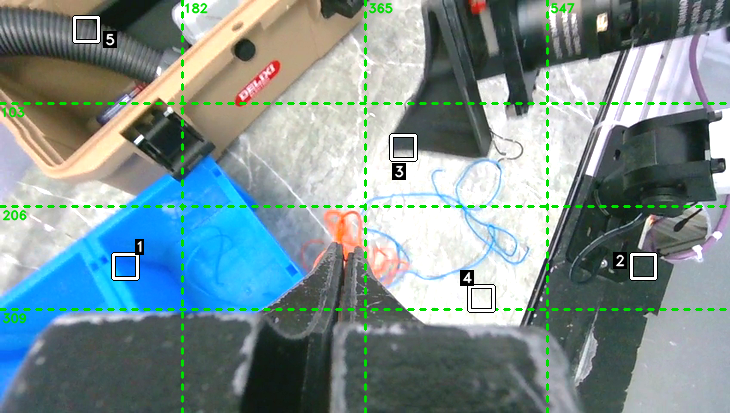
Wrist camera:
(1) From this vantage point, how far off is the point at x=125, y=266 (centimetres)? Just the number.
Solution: 38.8
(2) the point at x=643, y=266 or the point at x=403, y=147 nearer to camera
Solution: point at x=403, y=147
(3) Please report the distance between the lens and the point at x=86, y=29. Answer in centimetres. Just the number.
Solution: 38.1
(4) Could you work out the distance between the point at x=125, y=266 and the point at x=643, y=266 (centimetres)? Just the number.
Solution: 58.3
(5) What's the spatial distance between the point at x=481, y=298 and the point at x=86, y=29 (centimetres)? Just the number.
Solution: 52.2
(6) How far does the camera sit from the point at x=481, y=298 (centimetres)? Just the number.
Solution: 44.2
